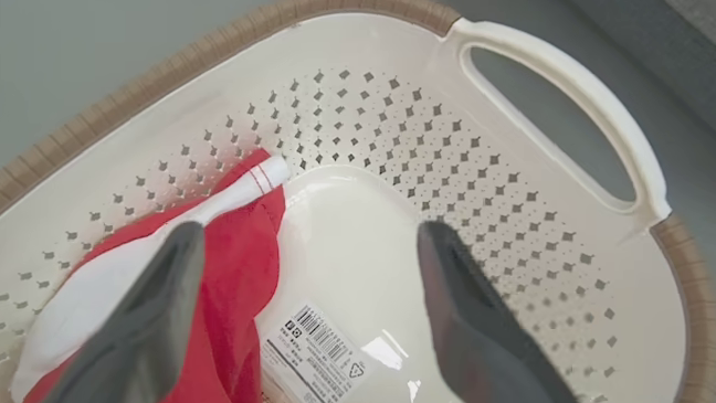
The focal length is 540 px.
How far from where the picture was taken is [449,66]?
0.26m

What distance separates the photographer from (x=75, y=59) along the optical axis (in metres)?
0.36

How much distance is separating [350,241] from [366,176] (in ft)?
0.14

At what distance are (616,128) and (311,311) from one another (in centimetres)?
20.0

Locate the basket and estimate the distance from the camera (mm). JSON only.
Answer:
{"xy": [351, 300], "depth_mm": 338}

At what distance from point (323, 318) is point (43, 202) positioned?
0.18 metres

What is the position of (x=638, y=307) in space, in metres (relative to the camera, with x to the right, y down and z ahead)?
(0.121, 0.046, 0.237)

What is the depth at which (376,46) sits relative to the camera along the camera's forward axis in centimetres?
26.3

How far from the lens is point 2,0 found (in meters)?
0.36

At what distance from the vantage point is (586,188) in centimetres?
24.5

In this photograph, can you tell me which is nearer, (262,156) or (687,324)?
(687,324)

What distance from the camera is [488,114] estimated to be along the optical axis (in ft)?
0.85

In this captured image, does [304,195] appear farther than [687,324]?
Yes

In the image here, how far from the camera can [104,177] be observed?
0.22 meters

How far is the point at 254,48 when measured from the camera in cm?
23.3

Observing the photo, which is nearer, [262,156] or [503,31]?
[503,31]

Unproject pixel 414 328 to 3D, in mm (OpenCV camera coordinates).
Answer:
(36, 80, 335)

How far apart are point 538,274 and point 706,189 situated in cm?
20.6
